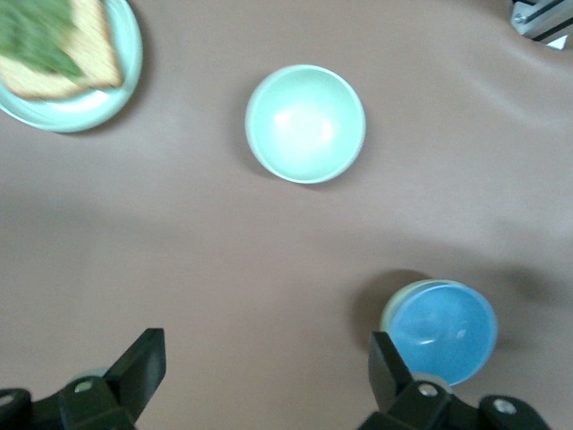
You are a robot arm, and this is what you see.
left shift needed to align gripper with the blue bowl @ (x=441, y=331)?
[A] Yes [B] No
[B] No
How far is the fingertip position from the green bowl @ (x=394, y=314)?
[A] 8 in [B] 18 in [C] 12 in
[C] 12 in
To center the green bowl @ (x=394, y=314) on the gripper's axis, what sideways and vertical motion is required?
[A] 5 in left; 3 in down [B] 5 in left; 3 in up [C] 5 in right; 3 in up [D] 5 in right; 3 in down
[D] 5 in right; 3 in down
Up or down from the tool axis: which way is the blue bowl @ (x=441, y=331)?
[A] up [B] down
[B] down
